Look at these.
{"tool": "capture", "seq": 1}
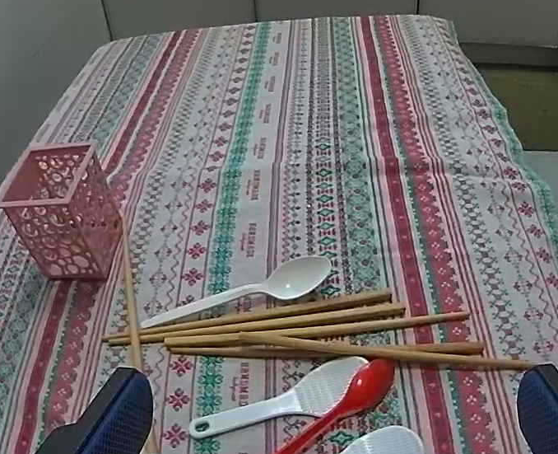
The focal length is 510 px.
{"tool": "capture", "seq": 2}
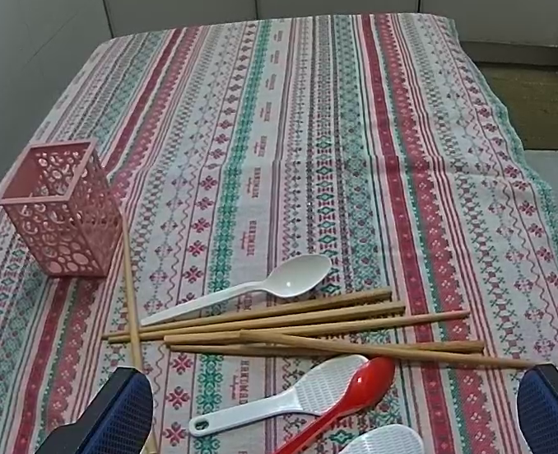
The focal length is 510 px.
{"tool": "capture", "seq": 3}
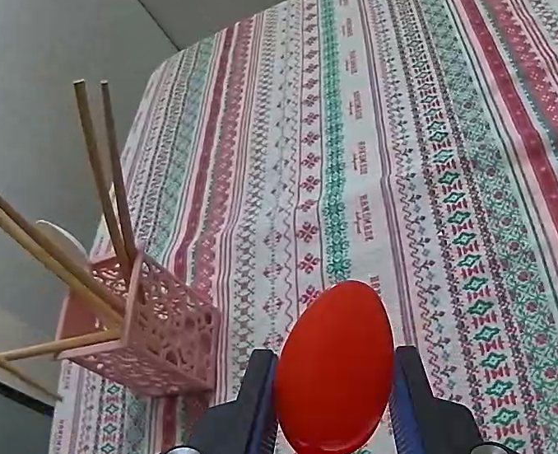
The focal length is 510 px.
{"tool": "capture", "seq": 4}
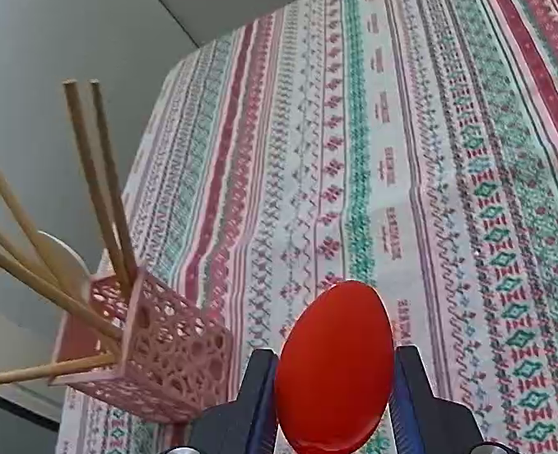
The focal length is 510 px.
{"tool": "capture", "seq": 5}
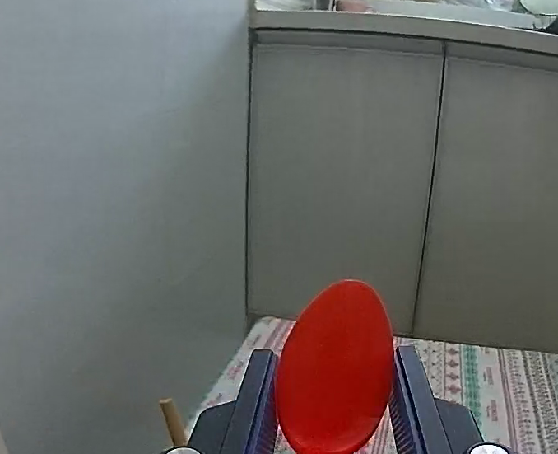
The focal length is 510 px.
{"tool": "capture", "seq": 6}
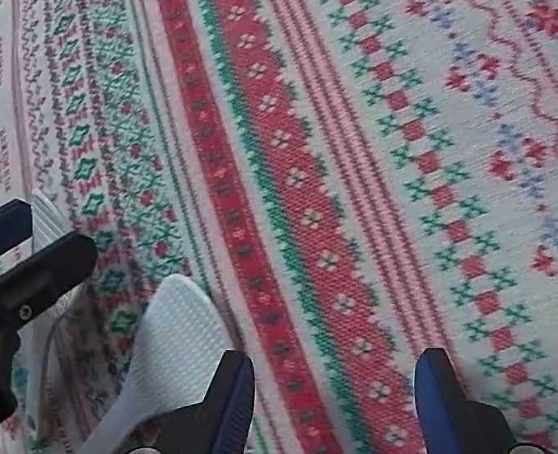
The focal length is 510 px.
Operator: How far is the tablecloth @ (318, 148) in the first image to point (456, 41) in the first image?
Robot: 364 mm
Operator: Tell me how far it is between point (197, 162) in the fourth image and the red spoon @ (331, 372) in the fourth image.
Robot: 451 mm
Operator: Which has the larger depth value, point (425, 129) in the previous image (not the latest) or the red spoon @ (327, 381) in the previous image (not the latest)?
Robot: point (425, 129) in the previous image (not the latest)
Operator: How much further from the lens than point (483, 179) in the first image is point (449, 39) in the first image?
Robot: 235 mm
